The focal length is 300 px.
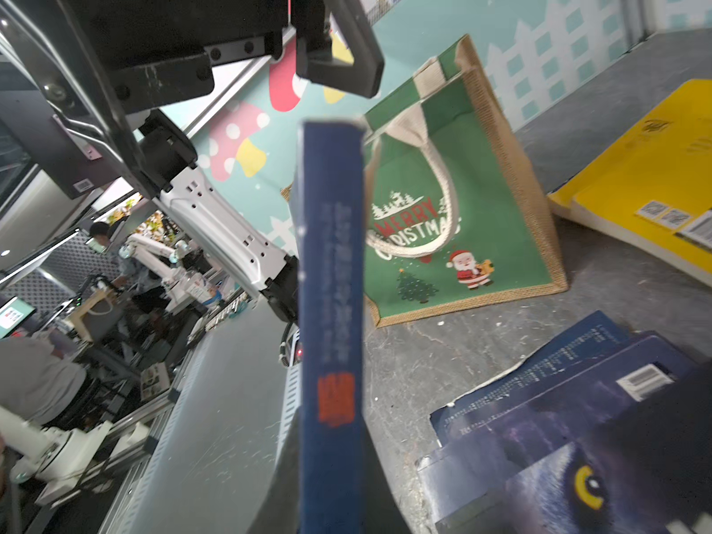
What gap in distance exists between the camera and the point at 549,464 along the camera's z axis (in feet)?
0.726

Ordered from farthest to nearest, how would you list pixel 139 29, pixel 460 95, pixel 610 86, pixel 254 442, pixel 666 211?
pixel 610 86 → pixel 254 442 → pixel 666 211 → pixel 460 95 → pixel 139 29

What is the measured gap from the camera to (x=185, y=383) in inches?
29.64

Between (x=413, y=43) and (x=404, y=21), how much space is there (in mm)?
42

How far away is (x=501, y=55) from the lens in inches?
25.19

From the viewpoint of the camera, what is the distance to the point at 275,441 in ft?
1.440

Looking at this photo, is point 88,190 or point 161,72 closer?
point 161,72

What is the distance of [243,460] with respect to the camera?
0.451 m

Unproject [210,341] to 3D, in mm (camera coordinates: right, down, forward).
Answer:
(-431, 203, 849)

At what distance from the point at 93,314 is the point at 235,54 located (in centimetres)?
324.8

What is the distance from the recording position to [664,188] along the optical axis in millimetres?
317

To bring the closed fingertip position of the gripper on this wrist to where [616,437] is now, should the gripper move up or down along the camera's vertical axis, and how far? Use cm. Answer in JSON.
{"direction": "down", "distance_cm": 5.5}

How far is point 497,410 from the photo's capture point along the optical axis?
273 mm

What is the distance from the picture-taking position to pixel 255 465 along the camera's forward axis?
431mm

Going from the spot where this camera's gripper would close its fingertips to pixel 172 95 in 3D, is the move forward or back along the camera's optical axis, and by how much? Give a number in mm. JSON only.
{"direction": "forward", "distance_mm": 47}

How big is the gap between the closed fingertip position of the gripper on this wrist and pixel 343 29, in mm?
157

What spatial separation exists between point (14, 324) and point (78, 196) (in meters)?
2.770

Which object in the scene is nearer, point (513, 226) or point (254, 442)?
point (513, 226)

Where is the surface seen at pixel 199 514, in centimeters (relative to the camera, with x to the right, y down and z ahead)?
(-23.1, 33.7, 42.7)

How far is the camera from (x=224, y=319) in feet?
2.873

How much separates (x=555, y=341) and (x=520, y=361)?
0.115ft

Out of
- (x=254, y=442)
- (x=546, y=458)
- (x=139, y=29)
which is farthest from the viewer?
(x=254, y=442)

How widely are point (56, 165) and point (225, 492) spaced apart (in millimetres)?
720

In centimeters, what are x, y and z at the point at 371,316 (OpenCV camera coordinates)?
(2.4, 7.6, 50.5)

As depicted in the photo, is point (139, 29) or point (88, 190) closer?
point (139, 29)

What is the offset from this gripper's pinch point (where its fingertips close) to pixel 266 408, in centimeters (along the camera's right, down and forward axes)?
(-14.5, 17.5, 40.3)

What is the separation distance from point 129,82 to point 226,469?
50.7 cm
